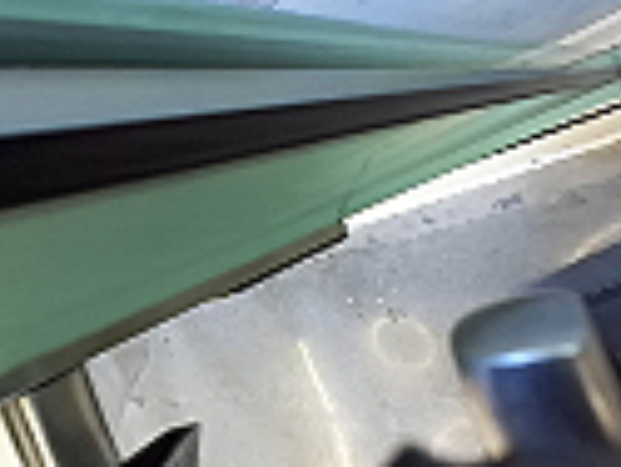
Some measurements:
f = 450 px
(1) What distance separates pixel <439, 300> from the camera, in cm? A rough figure will do. Number only.
Solution: 121
(2) Could you estimate how far pixel <509, 355> is from the camera, in cm? A rough figure will do. Number only.
Solution: 15
(3) Need to know the nearer one: pixel <32, 77> or pixel <583, 265>.
Solution: pixel <32, 77>
(4) Not the pixel distance, the real one: how far is pixel <32, 77> from pixel <439, 300>, in cm? A rough figure will do. Number only.
Solution: 118
